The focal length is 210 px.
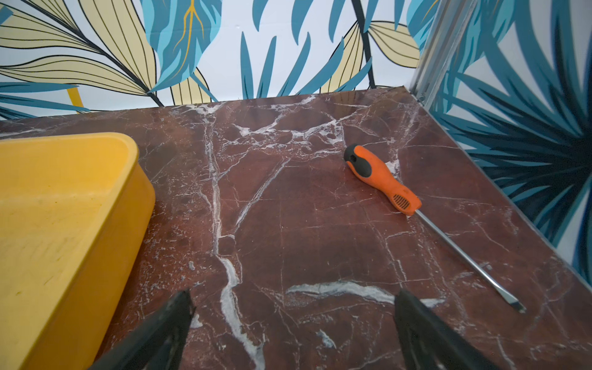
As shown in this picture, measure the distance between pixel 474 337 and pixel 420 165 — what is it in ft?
0.58

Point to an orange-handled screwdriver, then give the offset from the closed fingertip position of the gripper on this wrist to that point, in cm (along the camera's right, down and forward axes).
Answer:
[384,179], offset (10.3, -5.3, 13.5)

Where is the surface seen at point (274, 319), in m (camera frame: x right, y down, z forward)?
(-0.014, 0.106, 0.171)

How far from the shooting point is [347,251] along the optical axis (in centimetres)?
20.4

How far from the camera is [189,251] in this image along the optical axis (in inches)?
8.30

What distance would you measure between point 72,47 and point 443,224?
597 mm

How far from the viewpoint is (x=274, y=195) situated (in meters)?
0.25

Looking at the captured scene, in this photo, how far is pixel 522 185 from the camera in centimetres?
27.7

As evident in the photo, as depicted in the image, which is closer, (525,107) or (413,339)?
(413,339)

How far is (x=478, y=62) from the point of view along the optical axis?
0.32 meters

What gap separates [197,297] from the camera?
0.18 meters

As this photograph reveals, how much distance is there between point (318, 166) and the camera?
27.8 centimetres

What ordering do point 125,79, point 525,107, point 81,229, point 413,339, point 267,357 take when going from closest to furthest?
point 413,339
point 267,357
point 81,229
point 525,107
point 125,79

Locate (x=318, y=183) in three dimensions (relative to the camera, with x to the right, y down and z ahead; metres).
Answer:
(0.034, 0.002, 0.259)

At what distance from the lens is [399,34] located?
374 millimetres

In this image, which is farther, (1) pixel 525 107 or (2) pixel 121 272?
(1) pixel 525 107

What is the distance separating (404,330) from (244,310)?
0.13 metres

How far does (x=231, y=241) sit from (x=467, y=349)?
191mm
